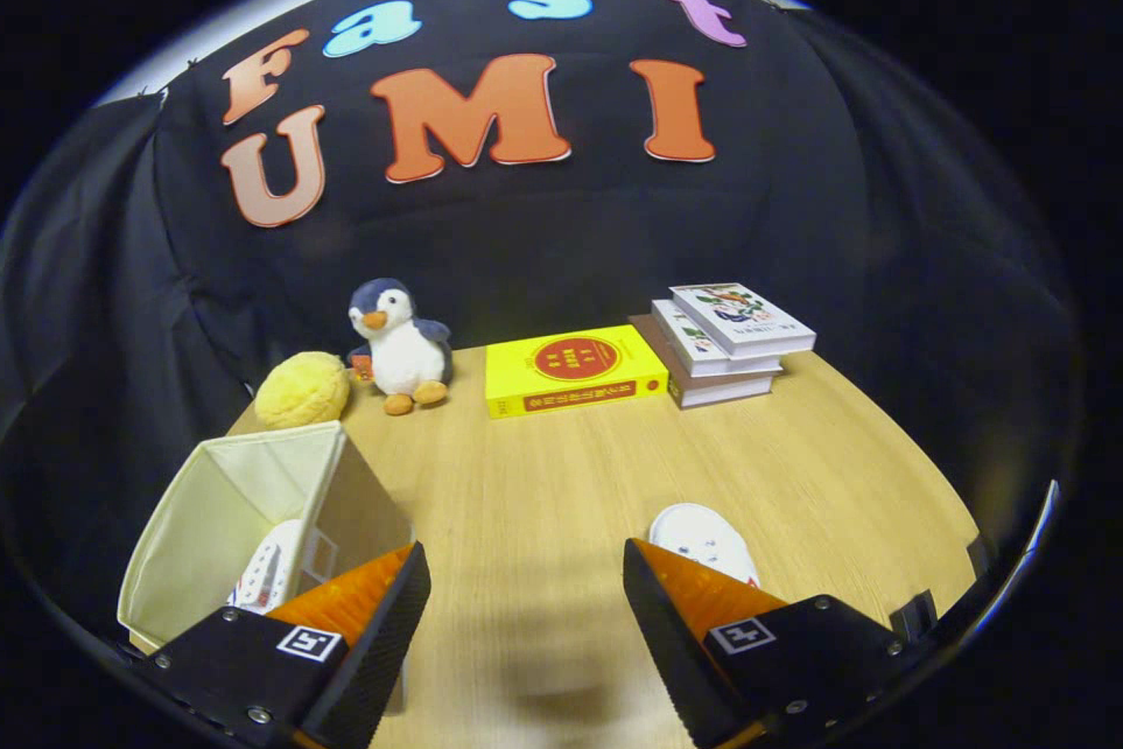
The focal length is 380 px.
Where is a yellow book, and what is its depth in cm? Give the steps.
Position in the image: (574, 370)
Endpoints: (486, 382), (656, 356)
Apparent size = sqrt((656 - 486)**2 + (382 - 356)**2) = 172 px
Real size ~ 25.7 cm
Depth = focal length * real size / apparent size = 380 * 25.7 / 172 = 56.8 cm
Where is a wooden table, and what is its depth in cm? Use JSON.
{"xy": [568, 485], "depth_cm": 40.8}
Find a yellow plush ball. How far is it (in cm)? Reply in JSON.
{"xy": [303, 390], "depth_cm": 52.3}
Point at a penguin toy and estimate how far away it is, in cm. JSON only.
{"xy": [399, 345], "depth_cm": 55.4}
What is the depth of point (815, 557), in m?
0.252
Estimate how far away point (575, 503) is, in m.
0.384
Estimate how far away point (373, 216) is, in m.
0.668
